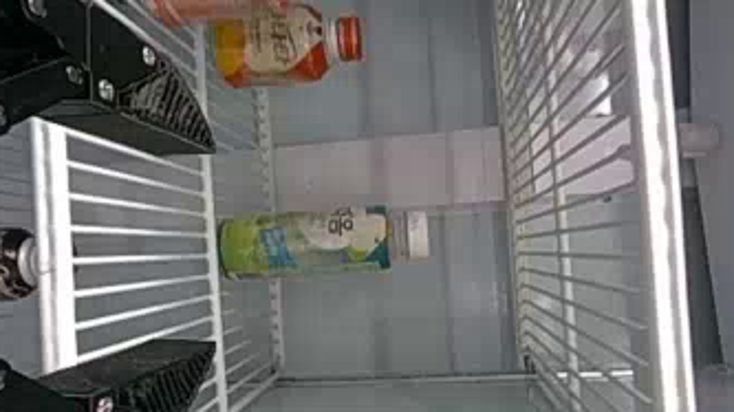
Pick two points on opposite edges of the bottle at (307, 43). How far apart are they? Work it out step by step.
Actual size ≈ 13.0 cm
Edges: (216, 49), (363, 41)
Size in the image = √((363 − 216)² + (49 − 41)²) = 147 px
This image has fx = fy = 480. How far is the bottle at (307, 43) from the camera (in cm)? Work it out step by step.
Distance = focal length × actual size / size in the image = 480 × 13.0 / 147 = 42.4 cm
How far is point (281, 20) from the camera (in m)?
0.41
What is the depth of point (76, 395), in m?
0.12
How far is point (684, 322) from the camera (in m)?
0.20
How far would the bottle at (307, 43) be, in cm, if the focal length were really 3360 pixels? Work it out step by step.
Distance = focal length × actual size / size in the image = 3360 × 13.0 / 147 = 297.1 cm
